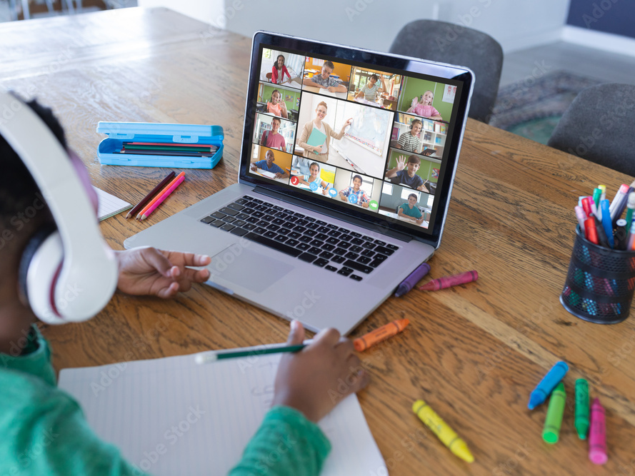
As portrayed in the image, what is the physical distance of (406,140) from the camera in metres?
0.84

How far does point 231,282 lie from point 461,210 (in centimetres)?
47

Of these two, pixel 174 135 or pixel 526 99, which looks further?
pixel 526 99

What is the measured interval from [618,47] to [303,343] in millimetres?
5240

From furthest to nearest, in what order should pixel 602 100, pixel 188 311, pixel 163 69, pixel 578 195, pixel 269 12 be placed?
pixel 269 12 → pixel 163 69 → pixel 602 100 → pixel 578 195 → pixel 188 311

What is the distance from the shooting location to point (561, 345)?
695 millimetres

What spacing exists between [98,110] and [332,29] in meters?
2.48

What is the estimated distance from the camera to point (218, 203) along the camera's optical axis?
961 millimetres

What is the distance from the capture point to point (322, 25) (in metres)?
3.43

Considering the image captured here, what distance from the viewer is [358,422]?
0.58 m

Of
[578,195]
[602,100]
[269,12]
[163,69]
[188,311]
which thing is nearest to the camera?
[188,311]

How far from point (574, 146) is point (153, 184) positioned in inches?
39.8

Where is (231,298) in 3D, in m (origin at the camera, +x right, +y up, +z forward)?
(-0.12, -0.09, 0.77)

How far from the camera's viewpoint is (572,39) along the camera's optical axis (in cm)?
503

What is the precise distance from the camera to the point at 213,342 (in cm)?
69

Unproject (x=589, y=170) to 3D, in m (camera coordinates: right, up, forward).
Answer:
(0.58, 0.14, 1.14)

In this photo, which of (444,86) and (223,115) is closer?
(444,86)

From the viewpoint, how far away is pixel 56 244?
0.45 meters

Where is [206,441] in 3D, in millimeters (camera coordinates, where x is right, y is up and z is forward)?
(-117, -214, 559)

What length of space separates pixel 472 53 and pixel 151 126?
3.39 feet

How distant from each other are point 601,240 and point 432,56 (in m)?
1.17

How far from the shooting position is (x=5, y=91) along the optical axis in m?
0.43
